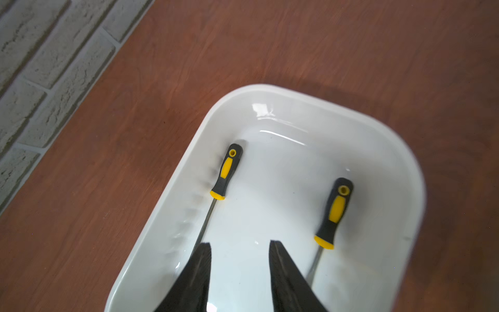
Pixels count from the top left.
> How much do the fingers need to go left or right to get in line with the black-and-yellow handle at pixel (338, 199)?
Right: 0.081 metres
> how far is the black-and-yellow handle at pixel (338, 199) in front of gripper along the direction its pointing
~0.058 metres
